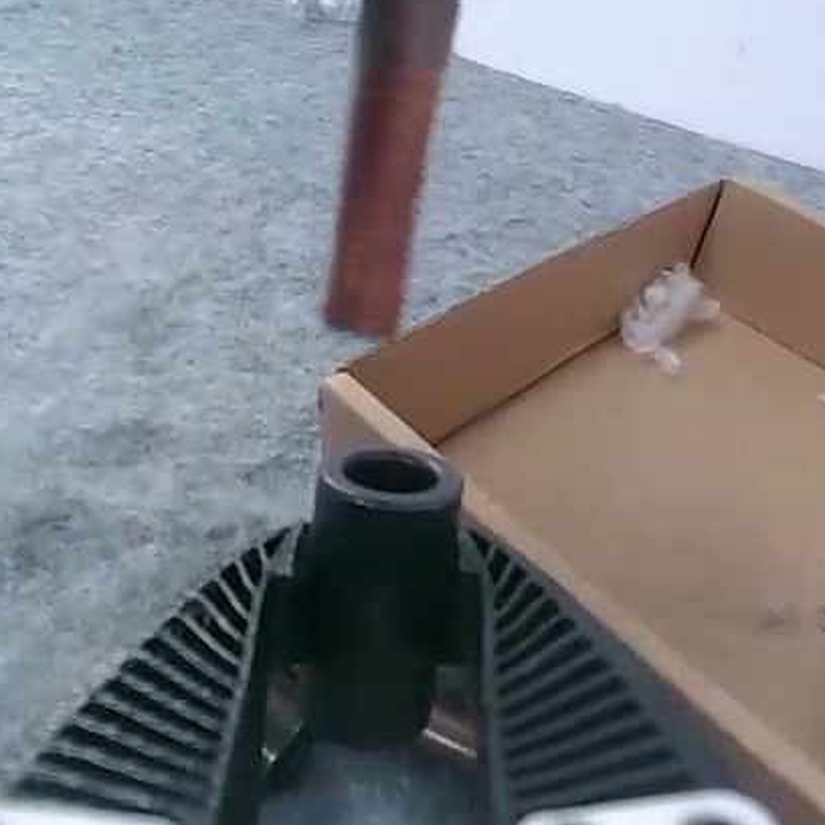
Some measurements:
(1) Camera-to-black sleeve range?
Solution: Roughly 4.4 inches
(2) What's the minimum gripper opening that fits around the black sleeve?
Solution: Roughly 0.8 inches
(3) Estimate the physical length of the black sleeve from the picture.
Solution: Roughly 1.5 inches
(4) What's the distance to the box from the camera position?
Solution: Roughly 8.9 inches
